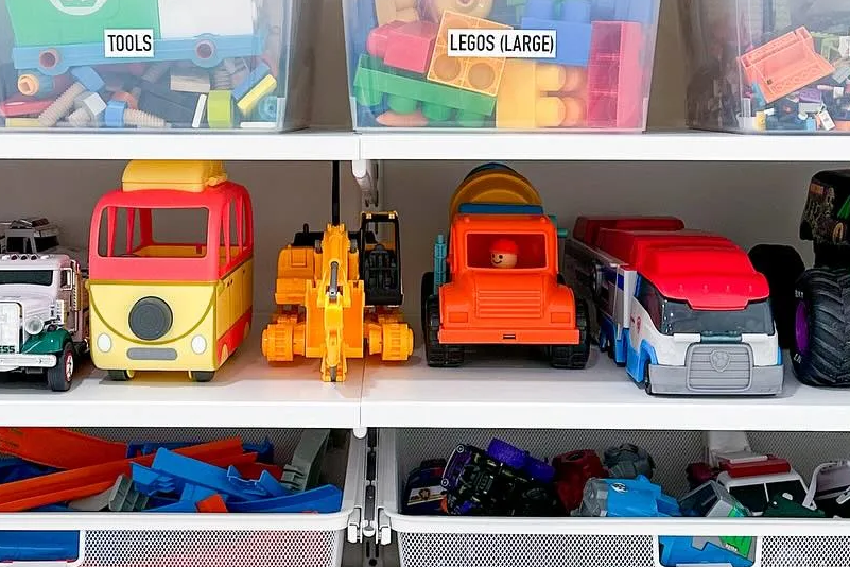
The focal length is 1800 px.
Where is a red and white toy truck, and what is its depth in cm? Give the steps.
Location: (677, 306)
Opposite edges: (575, 233), (780, 381)
Size in the image = sqrt((780 - 575)^2 + (381 - 233)^2) = 253 px
Real size ≈ 23.2 cm
Distance = focal length * real size / size in the image = 1800 * 23.2 / 253 = 165.1 cm
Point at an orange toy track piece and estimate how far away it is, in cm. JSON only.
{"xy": [24, 492], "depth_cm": 177.1}
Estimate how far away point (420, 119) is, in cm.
165.4
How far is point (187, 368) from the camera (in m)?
1.655
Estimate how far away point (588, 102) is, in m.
1.649
